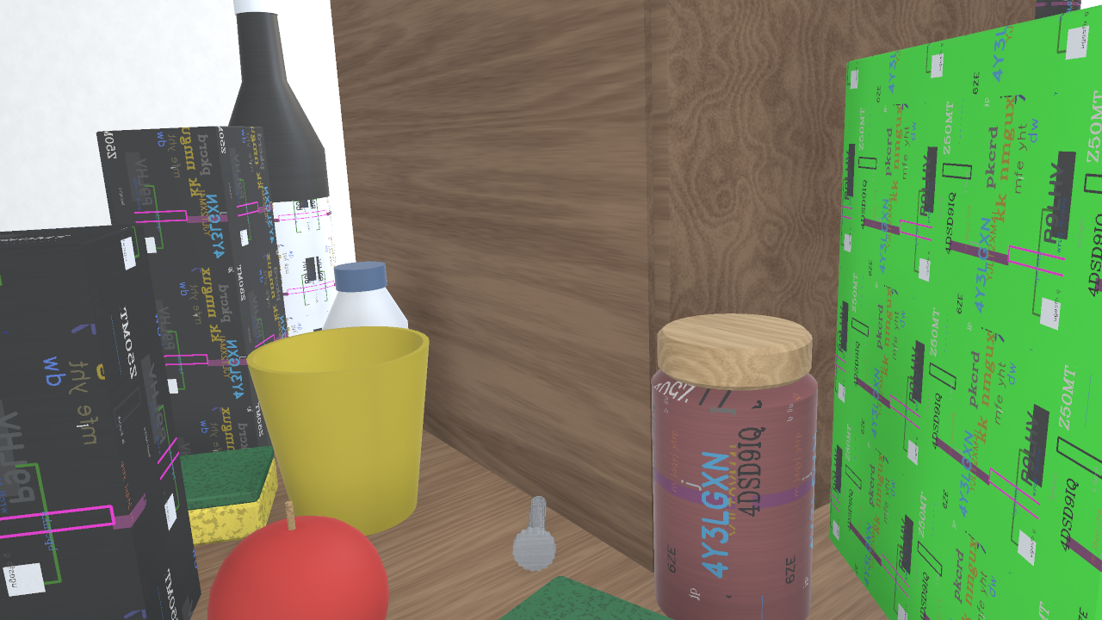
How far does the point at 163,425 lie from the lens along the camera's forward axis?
12.30 inches

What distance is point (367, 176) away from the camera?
0.54 metres

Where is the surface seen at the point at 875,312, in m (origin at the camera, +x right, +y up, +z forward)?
(0.126, -0.001, 0.305)

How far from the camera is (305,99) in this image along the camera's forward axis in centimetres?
311.1

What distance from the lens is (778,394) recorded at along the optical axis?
27.2 cm

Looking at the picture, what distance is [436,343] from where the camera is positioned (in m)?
0.49

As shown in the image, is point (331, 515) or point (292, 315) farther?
point (292, 315)

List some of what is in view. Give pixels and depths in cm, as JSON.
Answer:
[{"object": "box", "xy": [204, 268], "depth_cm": 46.3}, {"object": "jar", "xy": [733, 468], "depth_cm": 27.3}]

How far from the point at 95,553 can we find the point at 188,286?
0.23m

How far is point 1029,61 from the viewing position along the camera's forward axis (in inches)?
8.04

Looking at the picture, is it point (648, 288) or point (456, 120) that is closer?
point (648, 288)

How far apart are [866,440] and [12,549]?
31.6 cm

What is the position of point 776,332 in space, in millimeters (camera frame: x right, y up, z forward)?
(82, -8, 286)

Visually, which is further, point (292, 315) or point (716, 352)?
point (292, 315)

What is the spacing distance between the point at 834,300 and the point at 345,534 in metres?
0.25

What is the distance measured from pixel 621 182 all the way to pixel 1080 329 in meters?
0.17

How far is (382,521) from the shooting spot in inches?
15.44

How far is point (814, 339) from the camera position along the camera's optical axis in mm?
374
